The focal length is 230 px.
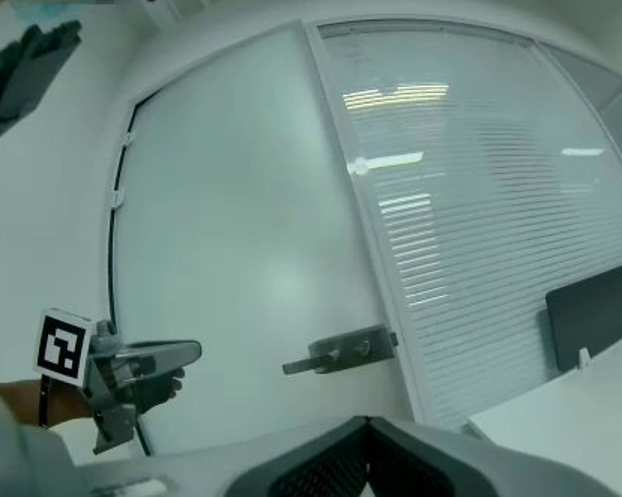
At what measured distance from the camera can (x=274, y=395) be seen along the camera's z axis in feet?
1.641

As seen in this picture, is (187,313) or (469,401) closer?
(469,401)

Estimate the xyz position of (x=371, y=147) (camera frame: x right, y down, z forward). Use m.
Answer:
(0.161, -0.296, 0.636)

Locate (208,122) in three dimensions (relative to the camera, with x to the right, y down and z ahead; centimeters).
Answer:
(-38.3, -46.1, 81.6)

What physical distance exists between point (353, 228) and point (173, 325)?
1.895ft

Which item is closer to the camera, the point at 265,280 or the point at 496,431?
the point at 496,431

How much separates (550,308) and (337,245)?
1.896ft

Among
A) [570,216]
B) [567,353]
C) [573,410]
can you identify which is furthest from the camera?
[570,216]

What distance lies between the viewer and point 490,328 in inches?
16.43

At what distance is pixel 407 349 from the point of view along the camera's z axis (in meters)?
0.445

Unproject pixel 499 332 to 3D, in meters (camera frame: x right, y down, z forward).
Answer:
(0.463, 0.193, 0.407)

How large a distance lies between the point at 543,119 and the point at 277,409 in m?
1.334

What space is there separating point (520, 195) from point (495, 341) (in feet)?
1.460

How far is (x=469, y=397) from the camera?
37.7 cm

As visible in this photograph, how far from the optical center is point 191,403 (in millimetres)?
549

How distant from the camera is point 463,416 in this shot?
0.365 metres

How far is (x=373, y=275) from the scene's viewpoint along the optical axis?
1.740 feet

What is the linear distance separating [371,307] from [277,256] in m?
0.272

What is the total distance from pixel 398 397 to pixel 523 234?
0.567 m

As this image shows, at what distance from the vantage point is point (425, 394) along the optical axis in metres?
0.404

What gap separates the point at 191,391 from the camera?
558 mm

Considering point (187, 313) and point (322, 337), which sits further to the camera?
point (187, 313)

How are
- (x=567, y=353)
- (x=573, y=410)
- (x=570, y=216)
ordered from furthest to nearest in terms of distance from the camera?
(x=570, y=216), (x=567, y=353), (x=573, y=410)
